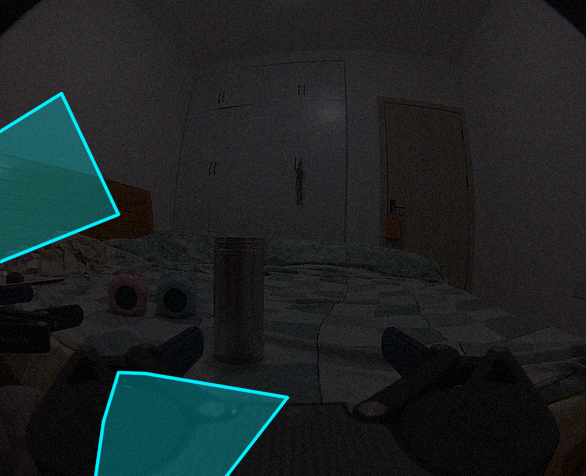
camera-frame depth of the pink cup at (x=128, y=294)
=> 43.6cm.
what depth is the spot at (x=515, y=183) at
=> 144.4cm.
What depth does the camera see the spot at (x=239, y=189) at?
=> 251.1cm.
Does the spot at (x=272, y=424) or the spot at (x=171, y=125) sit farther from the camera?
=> The spot at (x=171, y=125).
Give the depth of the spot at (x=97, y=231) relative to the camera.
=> 152.3cm.
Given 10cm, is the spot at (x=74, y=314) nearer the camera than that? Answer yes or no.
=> No.
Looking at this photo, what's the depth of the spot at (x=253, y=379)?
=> 25.4cm.
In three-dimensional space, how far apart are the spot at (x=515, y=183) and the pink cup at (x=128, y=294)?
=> 227.5cm.
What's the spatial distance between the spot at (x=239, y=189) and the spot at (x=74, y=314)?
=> 249.3cm.
